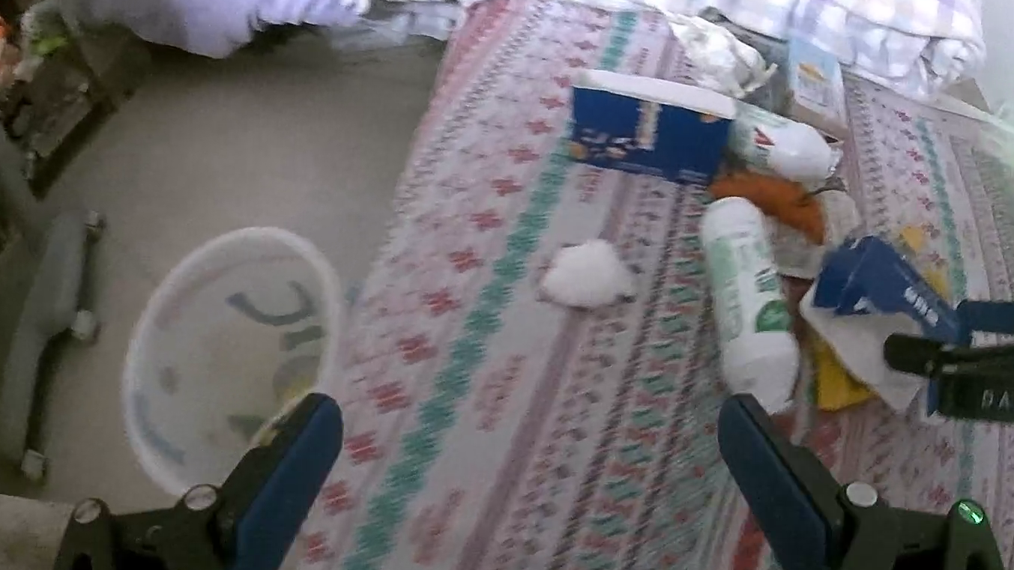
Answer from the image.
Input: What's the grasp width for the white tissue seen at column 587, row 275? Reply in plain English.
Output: Looks like 43 millimeters.
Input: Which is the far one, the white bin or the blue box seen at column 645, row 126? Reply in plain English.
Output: The white bin is further.
